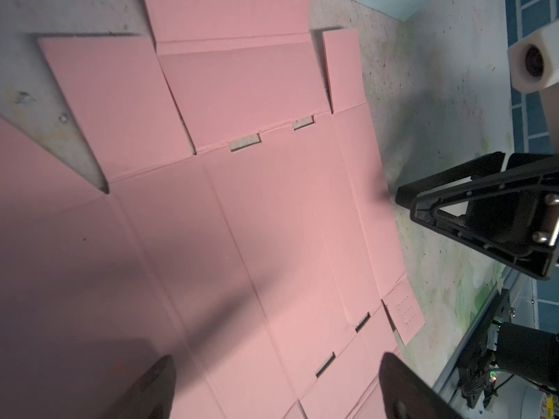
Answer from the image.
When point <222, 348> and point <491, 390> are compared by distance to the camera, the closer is point <222, 348>.
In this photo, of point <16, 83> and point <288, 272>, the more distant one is point <288, 272>.
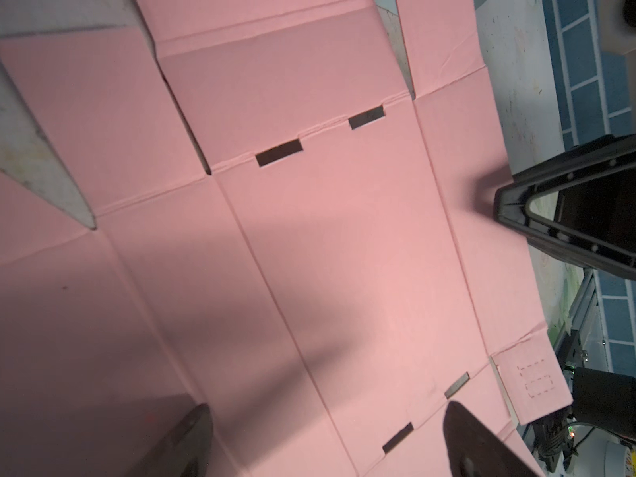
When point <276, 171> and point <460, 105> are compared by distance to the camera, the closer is point <276, 171>.
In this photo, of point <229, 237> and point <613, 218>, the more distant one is point <613, 218>.
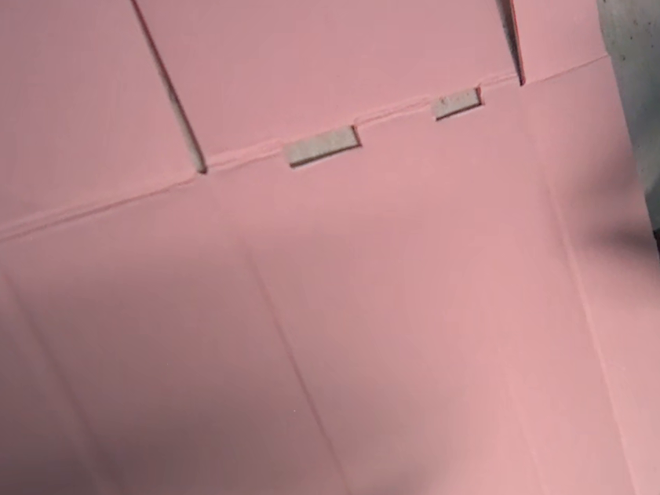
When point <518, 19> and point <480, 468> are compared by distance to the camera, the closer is point <480, 468>.
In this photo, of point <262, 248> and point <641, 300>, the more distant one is point <641, 300>.
